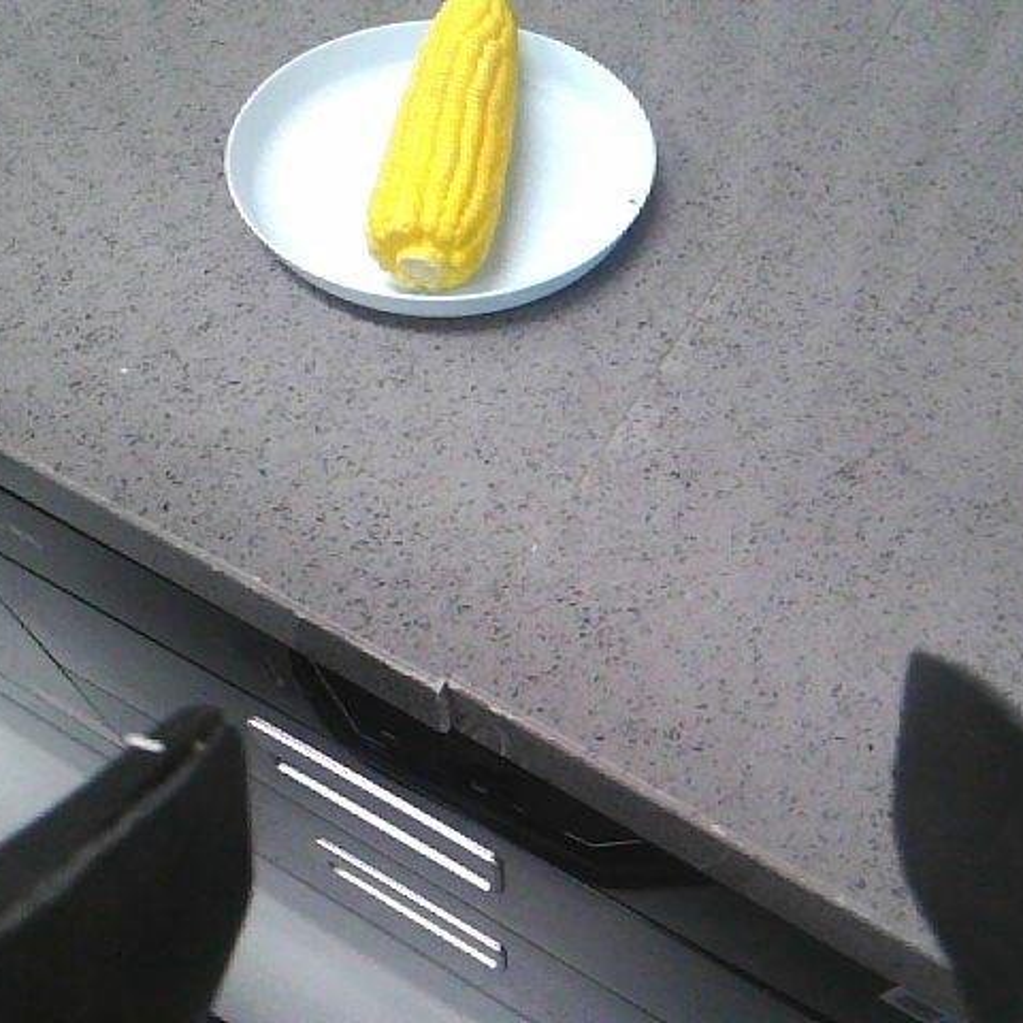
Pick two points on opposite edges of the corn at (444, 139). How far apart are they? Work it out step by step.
True size ≈ 4.7 cm
Endpoints: (395, 125), (507, 157)
Apparent size = √((507 − 395)² + (157 − 125)²) = 116 px
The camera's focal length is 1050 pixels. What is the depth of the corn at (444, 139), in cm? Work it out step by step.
Depth = focal length × true size ÷ apparent size = 1050 × 4.7 ÷ 116 = 42.5 cm
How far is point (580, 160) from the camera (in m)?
0.48
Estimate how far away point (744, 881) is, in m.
0.32
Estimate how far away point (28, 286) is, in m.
0.43
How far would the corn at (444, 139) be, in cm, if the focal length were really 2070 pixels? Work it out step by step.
Depth = focal length × true size ÷ apparent size = 2070 × 4.7 ÷ 116 = 83.9 cm
